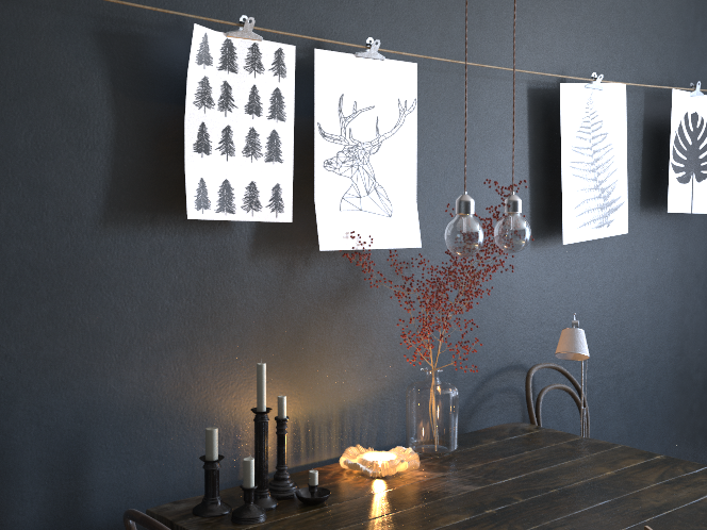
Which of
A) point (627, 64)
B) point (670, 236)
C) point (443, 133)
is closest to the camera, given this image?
point (443, 133)

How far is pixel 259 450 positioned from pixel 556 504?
0.85 m

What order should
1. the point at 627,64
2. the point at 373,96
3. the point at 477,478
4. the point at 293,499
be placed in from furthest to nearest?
the point at 627,64 → the point at 373,96 → the point at 477,478 → the point at 293,499

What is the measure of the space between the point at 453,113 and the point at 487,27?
391 mm

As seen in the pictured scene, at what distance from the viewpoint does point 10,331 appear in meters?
2.51

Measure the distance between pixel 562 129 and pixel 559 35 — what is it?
0.42m

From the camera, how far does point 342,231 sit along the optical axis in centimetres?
309

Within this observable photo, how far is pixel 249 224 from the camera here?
9.79 feet

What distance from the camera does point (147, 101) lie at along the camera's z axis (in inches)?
107

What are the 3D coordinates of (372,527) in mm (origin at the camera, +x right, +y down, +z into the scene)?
(49, 693, 2510)

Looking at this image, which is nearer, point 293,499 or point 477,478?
point 293,499

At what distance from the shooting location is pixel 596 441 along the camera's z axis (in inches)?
133

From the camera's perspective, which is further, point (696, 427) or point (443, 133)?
point (696, 427)

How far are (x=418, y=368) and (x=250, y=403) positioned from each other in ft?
2.46

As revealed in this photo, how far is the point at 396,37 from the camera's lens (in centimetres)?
334

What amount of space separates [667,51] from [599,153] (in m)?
0.84

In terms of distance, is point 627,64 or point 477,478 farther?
point 627,64

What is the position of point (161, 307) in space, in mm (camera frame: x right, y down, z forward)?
(-569, 124, 2799)

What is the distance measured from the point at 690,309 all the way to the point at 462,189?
69.5 inches

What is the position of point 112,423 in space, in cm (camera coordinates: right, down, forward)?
(-69, 45, 272)

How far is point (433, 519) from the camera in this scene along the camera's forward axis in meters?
2.57

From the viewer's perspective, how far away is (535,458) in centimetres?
317

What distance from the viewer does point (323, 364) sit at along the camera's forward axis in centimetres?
321
